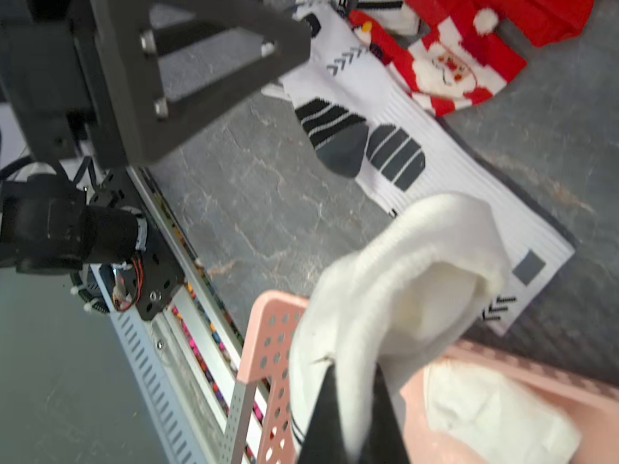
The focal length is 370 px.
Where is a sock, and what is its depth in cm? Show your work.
Position in the image: (415, 165)
Edges: (373, 199), (443, 130)
Span in the image = sqrt((443 - 373)^2 + (199 - 130)^2) = 98 px
True span ≈ 8.3 cm
Depth = focal length * true span / span in the image = 370 * 8.3 / 98 = 31.3 cm
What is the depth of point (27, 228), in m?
0.331
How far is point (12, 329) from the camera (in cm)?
53.5
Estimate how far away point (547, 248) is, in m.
0.267
